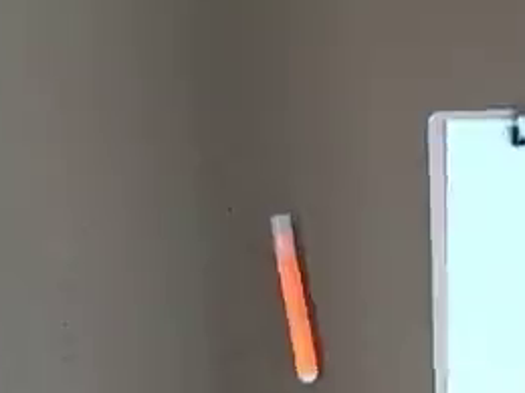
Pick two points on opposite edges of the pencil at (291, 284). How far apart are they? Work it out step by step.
True size: about 13.4 cm
Endpoints: (278, 214), (310, 382)
Size in the image = sqrt((310 - 278)^2 + (382 - 214)^2) = 171 px
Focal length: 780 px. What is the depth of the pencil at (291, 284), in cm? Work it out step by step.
Depth = focal length * true size / size in the image = 780 * 13.4 / 171 = 61.1 cm
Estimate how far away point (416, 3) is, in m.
0.589
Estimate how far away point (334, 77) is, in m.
0.595
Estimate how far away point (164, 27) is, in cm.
58.9
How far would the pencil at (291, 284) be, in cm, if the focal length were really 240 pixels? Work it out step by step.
Depth = focal length * true size / size in the image = 240 * 13.4 / 171 = 18.8 cm
